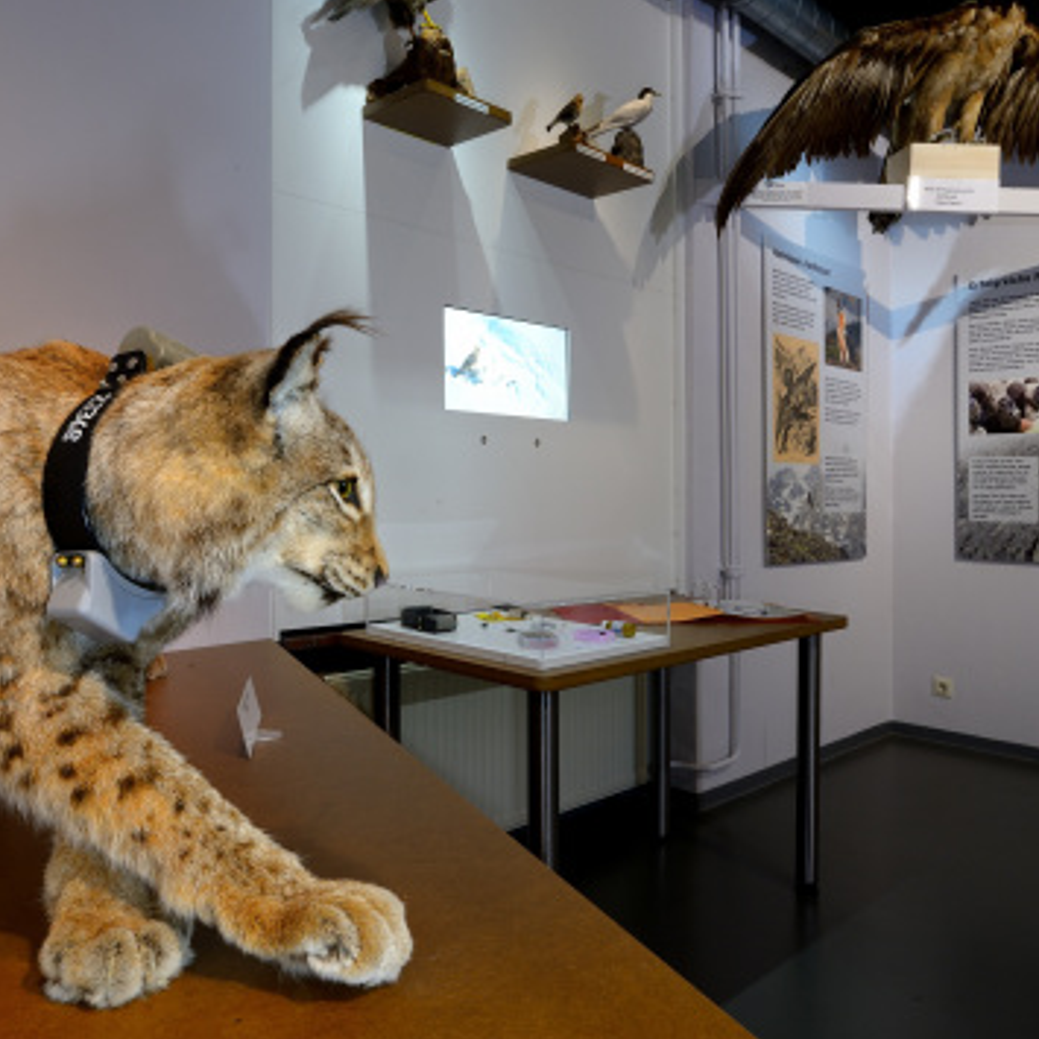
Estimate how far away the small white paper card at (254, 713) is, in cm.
117.9
